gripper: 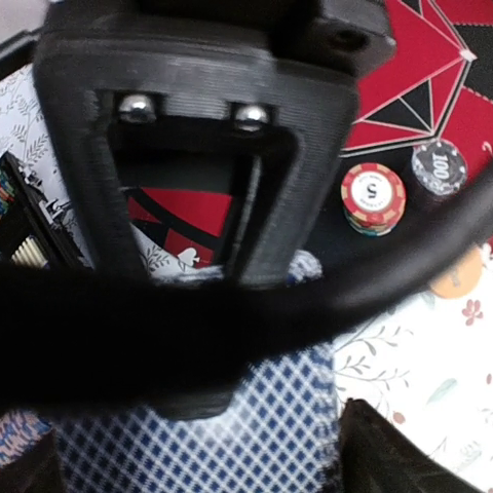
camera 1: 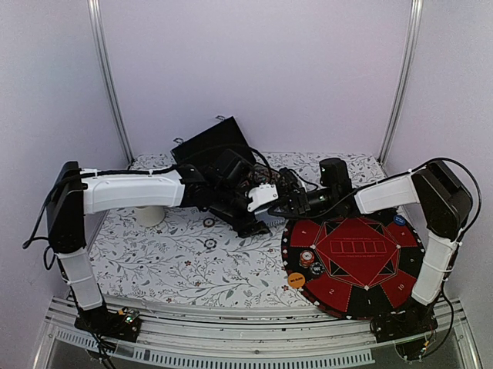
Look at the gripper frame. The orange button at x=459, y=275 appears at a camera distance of 19.6 cm.
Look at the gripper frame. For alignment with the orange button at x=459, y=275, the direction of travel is right.
